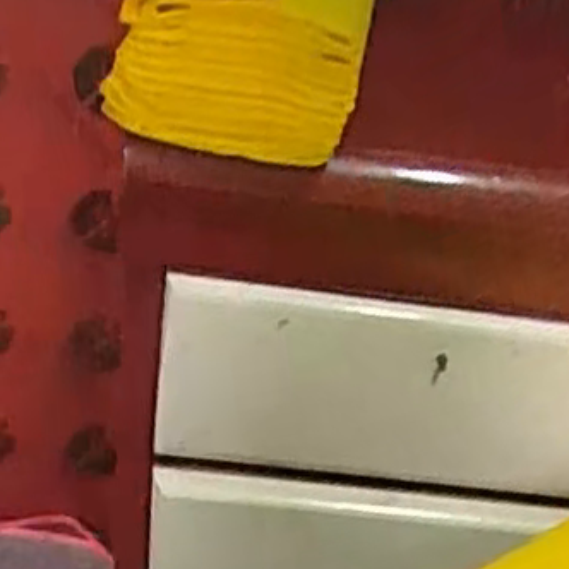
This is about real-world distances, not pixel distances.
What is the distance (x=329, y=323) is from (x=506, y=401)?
12.0 cm

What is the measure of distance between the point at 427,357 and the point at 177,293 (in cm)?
15.5

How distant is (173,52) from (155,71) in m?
0.014

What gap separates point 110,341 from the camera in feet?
4.272

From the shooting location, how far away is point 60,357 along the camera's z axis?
1318 mm

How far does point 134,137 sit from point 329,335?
0.536 ft

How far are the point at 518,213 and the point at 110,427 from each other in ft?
2.632

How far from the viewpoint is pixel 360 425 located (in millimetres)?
726

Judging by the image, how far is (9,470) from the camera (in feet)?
4.552

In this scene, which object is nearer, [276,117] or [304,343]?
[276,117]

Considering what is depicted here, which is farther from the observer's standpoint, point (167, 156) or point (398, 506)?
point (398, 506)

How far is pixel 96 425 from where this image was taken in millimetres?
1349

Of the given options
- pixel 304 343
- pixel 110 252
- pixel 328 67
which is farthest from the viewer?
pixel 110 252

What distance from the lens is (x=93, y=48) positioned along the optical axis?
1154 mm

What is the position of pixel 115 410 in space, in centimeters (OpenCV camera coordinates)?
(-19.5, 14.5, 133.5)

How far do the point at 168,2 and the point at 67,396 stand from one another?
2.676ft

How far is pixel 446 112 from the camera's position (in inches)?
50.43

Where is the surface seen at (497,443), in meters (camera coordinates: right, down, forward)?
(0.134, 0.099, 0.727)

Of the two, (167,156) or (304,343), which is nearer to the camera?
(167,156)

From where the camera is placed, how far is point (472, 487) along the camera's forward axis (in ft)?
2.457

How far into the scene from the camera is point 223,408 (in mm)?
743

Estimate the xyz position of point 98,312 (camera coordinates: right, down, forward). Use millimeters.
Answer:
(-204, 31, 1276)

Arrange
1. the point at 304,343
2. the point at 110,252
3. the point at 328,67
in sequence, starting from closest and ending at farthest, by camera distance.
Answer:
1. the point at 328,67
2. the point at 304,343
3. the point at 110,252
